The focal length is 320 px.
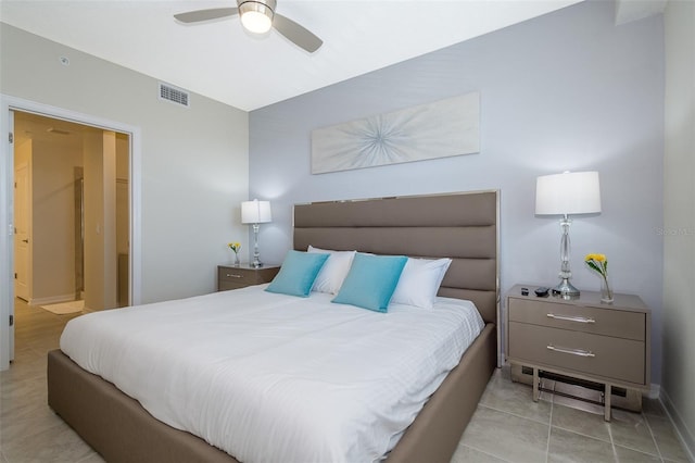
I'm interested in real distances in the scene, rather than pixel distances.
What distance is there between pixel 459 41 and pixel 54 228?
6.37 m

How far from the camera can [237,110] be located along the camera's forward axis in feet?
14.3

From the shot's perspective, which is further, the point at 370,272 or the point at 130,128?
the point at 130,128

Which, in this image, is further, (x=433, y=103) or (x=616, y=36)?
(x=433, y=103)

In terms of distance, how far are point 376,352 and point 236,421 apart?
0.61m

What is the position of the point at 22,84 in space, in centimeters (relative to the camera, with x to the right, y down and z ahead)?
(-272, -123, 267)

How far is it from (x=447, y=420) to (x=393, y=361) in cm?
43

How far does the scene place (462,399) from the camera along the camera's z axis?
65.1 inches

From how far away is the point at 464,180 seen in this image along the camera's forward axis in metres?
2.78

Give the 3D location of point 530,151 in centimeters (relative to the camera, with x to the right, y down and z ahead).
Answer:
(144, -63, 251)

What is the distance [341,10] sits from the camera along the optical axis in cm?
238

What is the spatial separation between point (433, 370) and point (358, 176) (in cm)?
230

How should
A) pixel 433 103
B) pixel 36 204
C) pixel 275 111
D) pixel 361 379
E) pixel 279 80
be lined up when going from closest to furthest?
1. pixel 361 379
2. pixel 433 103
3. pixel 279 80
4. pixel 275 111
5. pixel 36 204

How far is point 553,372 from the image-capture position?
2041 millimetres

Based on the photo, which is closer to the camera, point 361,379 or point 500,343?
point 361,379

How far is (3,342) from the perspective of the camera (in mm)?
2605

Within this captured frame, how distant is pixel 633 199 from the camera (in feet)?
7.09

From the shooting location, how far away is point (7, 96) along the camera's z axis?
2596mm

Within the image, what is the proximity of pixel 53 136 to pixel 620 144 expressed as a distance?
7052 millimetres

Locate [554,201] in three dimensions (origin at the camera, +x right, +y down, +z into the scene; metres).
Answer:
(1.37, -0.20, 2.11)

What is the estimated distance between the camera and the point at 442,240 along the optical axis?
8.93 feet

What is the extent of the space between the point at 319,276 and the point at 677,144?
2.54 meters

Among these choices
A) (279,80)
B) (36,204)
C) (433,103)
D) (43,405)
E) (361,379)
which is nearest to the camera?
(361,379)
